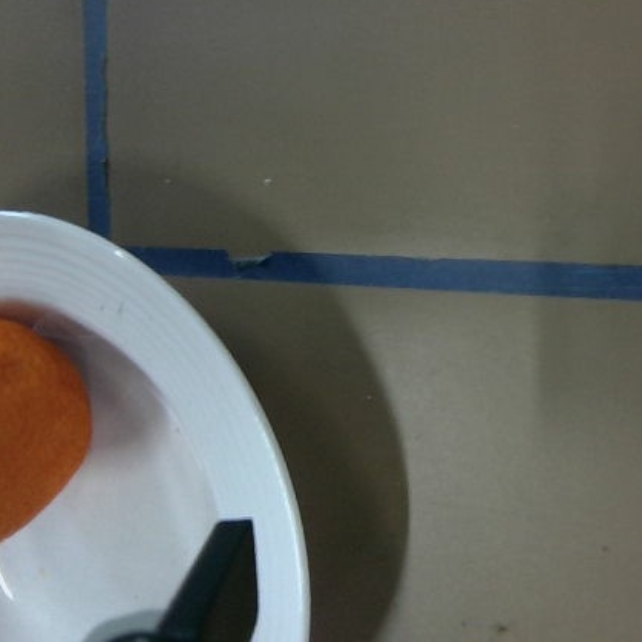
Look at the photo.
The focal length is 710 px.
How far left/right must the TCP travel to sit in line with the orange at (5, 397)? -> 138 mm to the left or so.
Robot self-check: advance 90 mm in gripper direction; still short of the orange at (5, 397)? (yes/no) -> no
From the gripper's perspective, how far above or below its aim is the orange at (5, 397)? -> I'd say 13 mm up.
